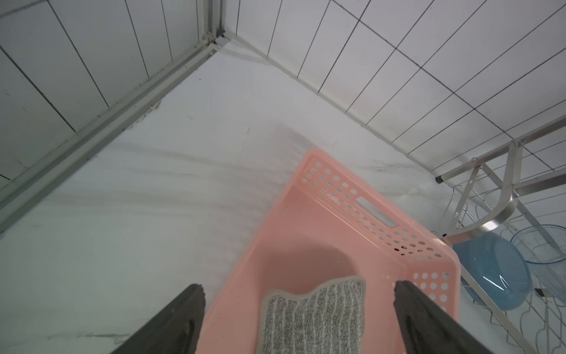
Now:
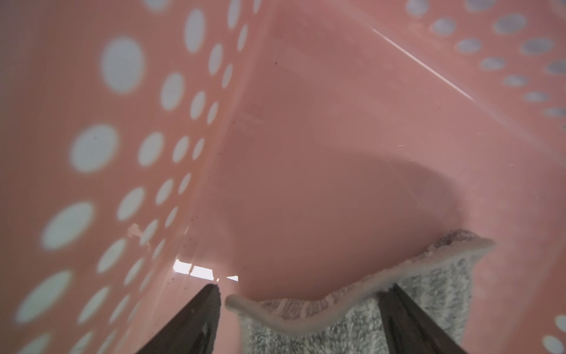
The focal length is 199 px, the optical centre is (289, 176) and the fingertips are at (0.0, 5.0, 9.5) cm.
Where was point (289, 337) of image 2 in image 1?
[288, 300]
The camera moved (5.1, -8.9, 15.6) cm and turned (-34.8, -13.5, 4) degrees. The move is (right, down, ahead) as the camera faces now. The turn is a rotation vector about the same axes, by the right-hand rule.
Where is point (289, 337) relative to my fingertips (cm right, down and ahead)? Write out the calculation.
In image 1: (288, 300)
Lens distortion: small
Corrected for the turn = (288, 300) rotated by (34.8, 13.5, -4) degrees = (337, 165)
Parallax in y = 165 − 337 = -172 px
Pixels from centre = 165 − 176 = -11 px
Depth = (focal length × move down − pixels from centre × move ahead) / parallax = (199 × (-8.9) − (-11) × 15.6) / (-172) = (-1771.1 − (-171.6)) / (-172) = -1599.5 / (-172) = 9.3 cm
Right of the camera ≈ 0.0 cm
Down from the camera ≈ 7.1 cm
Offset = (right, down, depth) − fingertips = (0.0, 7.1, 9.3) − (0.0, 5.0, 9.5) = (0.0, 2.1, -0.2) cm
If I closed now, would that point be between the fingertips? maybe
